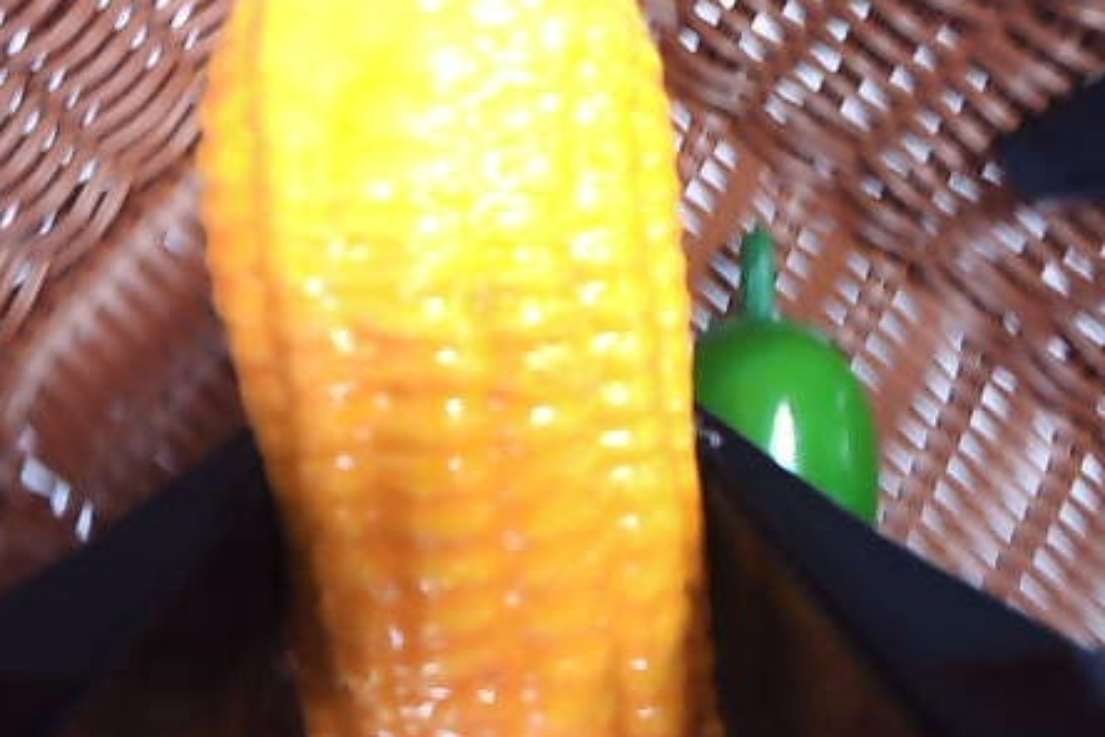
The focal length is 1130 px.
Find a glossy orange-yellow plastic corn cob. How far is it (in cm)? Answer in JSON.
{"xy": [444, 187], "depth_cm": 9.2}
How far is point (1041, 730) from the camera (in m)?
0.061
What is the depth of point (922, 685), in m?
0.074
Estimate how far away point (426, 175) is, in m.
0.092
